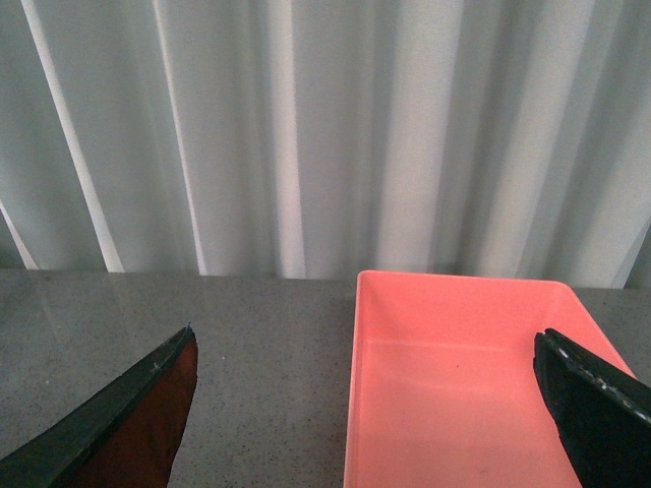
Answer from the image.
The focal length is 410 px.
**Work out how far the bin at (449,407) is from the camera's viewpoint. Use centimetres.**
44.4 centimetres

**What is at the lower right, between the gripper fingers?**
It is an empty, open salmon-pink plastic bin.

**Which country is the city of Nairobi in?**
Kenya

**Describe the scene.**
A gripper's two dark fingers reach in from the lower left and right edges of the view. Between them is a dark grey speckled surface with an open container on the right that looks empty. Pale grey pleated curtains hang across the background.

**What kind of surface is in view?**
A dark grey, speckled surface

